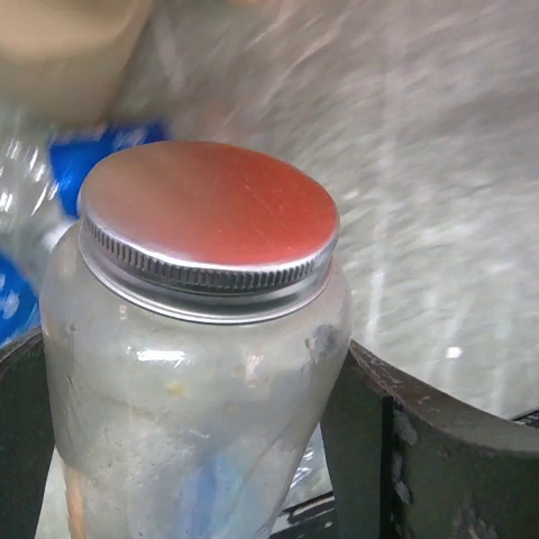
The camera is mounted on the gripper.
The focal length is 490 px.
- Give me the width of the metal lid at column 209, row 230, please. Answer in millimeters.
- 46 mm.
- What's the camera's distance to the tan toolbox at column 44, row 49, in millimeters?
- 172 mm.
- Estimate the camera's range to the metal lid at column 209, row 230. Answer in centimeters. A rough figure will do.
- 9 cm.
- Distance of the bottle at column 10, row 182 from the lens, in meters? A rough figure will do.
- 0.30 m.
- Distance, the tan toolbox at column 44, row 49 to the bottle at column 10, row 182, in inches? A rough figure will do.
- 6 in.
